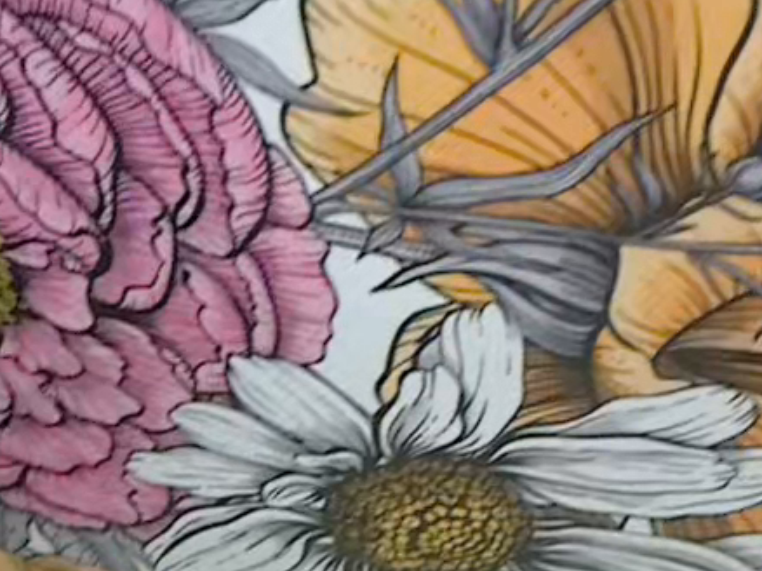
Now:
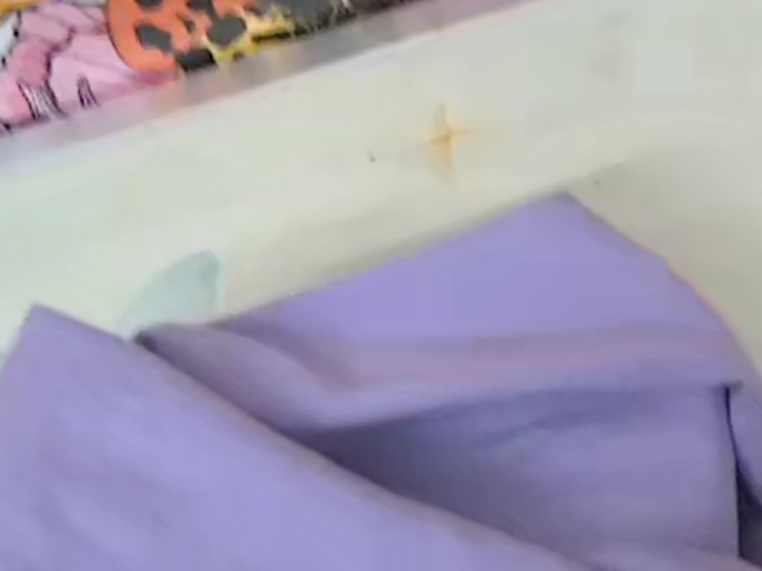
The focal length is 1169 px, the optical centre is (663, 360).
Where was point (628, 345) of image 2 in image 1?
out of view
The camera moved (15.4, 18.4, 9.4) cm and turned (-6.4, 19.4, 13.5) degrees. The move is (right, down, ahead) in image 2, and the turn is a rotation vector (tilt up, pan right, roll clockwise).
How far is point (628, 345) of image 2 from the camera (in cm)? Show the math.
In image 1: out of view, so can't triangulate
Depth by eye ≈ 28.1 cm
